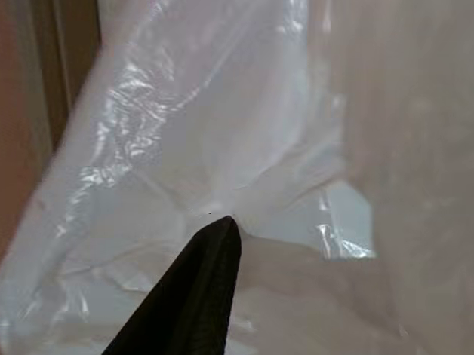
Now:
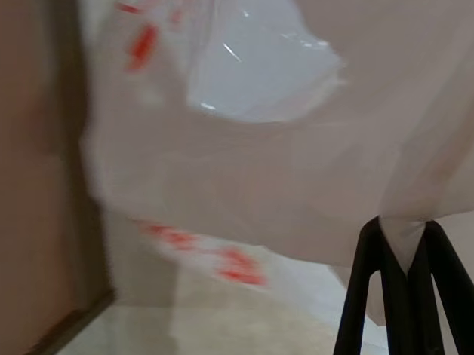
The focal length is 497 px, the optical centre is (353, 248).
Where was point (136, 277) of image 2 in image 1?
out of view
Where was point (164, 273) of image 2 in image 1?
out of view
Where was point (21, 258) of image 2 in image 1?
out of view
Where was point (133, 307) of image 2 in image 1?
out of view
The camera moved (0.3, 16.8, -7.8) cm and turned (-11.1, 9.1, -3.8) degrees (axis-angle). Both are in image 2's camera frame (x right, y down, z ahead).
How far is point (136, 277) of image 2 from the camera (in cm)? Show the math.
Same point in image 1: out of view, so can't triangulate
Depth by eye ~ 52.1 cm
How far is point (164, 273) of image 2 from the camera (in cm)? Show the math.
Same point in image 1: out of view, so can't triangulate
Depth by eye ~ 51.4 cm
